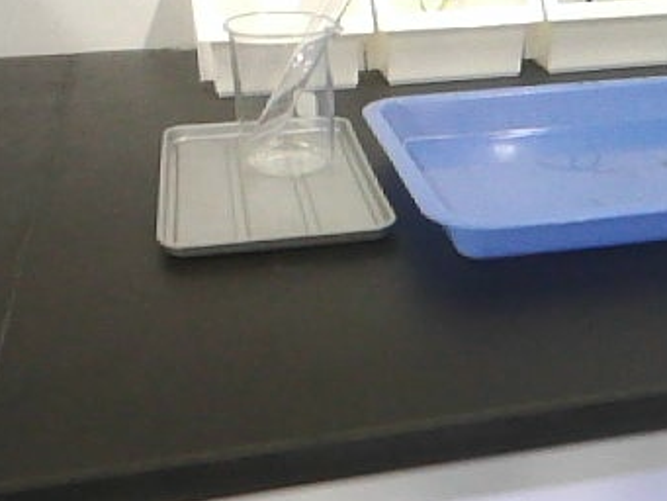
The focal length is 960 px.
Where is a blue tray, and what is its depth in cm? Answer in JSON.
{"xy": [579, 165], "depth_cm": 70.1}
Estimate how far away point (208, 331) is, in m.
0.50
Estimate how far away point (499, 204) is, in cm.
63.9
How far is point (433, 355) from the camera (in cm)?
47.2
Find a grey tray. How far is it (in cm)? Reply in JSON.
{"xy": [220, 206], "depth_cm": 63.5}
